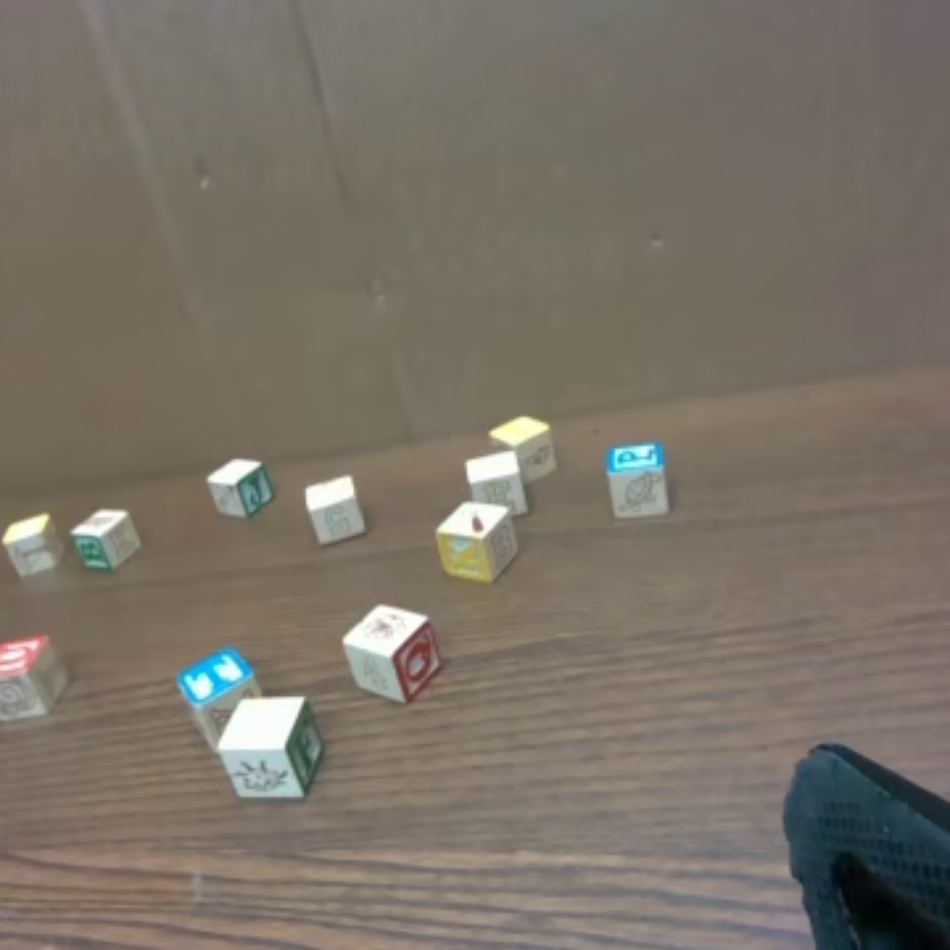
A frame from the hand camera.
To grasp the yellow cube at [473, 539], the gripper must open about 4.3cm.
Seen from the camera, the red-topped cube at [19, 676] lies at a depth of 44.4cm.
